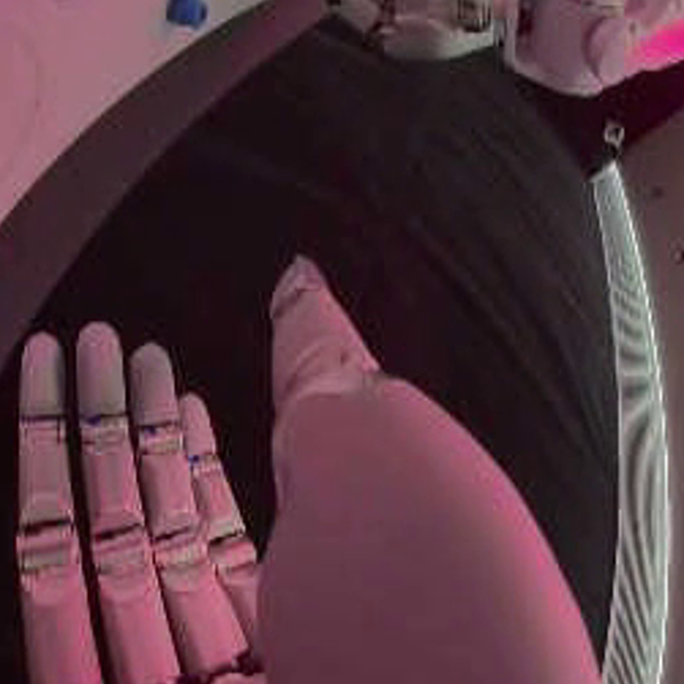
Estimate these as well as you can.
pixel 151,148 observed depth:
29.7cm
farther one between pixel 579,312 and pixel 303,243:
pixel 579,312
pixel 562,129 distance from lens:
253.3cm
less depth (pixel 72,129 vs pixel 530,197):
pixel 72,129
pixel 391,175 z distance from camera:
107.1cm
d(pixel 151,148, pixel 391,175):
87.0cm
